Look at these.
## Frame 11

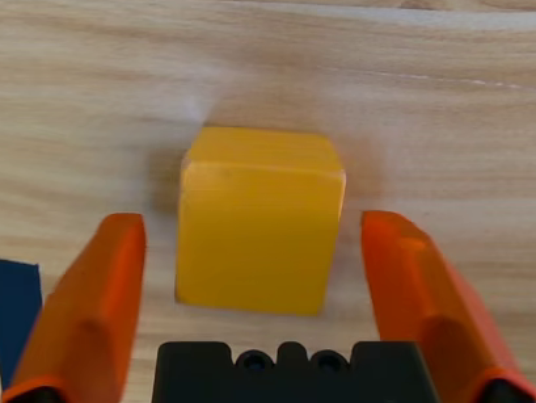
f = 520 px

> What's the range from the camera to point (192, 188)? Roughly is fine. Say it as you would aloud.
Twelve centimetres
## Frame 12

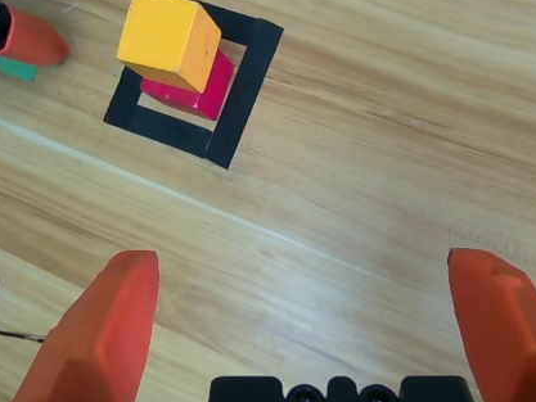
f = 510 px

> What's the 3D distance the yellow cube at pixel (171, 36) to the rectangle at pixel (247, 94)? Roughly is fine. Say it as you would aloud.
Nine centimetres
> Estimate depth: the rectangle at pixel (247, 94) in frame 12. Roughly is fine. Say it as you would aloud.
Thirty-five centimetres
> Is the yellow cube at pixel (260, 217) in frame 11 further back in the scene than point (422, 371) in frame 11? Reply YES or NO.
YES
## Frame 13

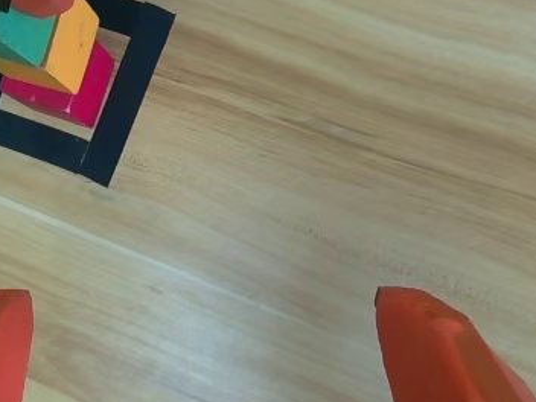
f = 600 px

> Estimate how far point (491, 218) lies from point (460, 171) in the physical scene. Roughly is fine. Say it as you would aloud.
Three centimetres
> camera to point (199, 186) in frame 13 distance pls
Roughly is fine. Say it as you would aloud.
Thirty-three centimetres
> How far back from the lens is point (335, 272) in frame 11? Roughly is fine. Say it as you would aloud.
Seventeen centimetres
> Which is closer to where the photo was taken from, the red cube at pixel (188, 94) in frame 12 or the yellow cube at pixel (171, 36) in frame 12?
The yellow cube
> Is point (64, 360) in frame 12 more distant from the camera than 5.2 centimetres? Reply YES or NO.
YES
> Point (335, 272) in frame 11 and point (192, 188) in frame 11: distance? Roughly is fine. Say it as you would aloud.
Seven centimetres
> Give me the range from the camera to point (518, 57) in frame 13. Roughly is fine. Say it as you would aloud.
Thirty-three centimetres
